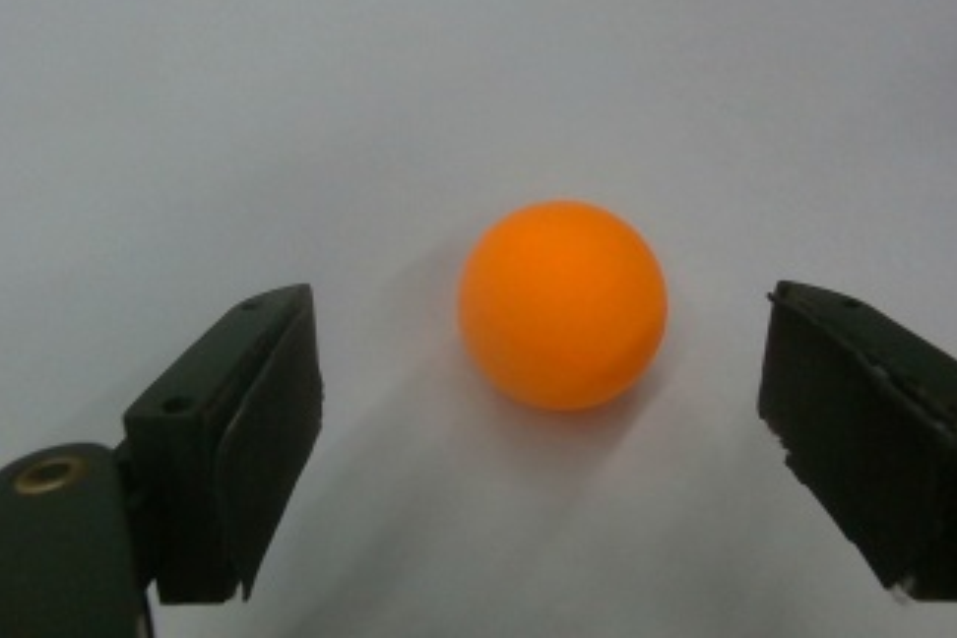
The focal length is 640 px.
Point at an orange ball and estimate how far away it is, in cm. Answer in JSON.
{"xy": [562, 302], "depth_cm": 10.8}
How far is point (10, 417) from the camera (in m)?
0.12
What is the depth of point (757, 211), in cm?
17.0
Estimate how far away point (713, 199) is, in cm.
17.1
